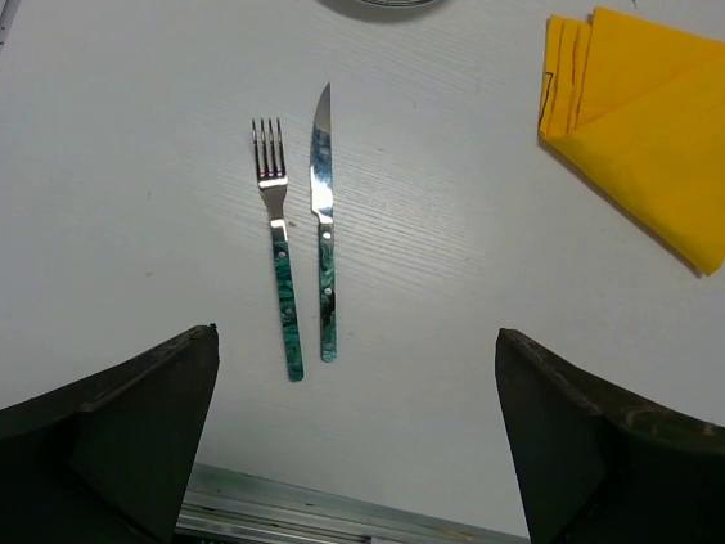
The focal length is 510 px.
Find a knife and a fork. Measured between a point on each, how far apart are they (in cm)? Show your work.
Knife: at (320, 142), depth ≈ 43.0 cm
Fork: at (269, 149), depth ≈ 42.0 cm
Difference in the image plane ≈ 4.3 cm
Depth difference = 43.0 - 42.0 = 1.0 cm
Distance = √(difference in the image plane² + depth difference²) = √(4.3² + 1.0²) = 4.4 cm
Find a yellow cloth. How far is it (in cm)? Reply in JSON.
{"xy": [674, 117], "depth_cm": 48.5}
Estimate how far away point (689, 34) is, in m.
0.504
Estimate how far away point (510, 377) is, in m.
0.132
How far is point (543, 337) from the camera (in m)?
0.465
